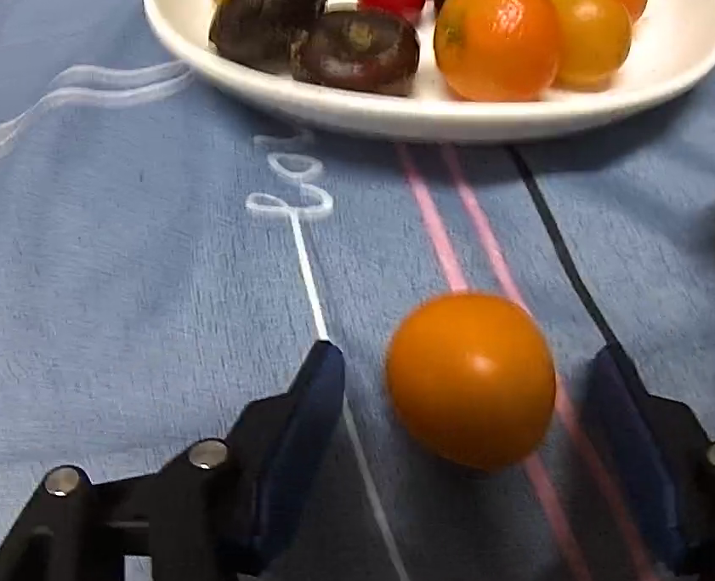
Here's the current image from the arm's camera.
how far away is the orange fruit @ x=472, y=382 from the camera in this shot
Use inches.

about 3.7 in

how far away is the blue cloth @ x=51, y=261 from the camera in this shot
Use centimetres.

about 14.7 cm

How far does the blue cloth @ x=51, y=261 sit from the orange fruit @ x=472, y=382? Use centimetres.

about 13.3 cm

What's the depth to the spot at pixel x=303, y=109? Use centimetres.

about 13.2 cm

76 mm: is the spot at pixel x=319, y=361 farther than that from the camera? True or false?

true

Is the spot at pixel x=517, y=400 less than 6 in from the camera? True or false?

true

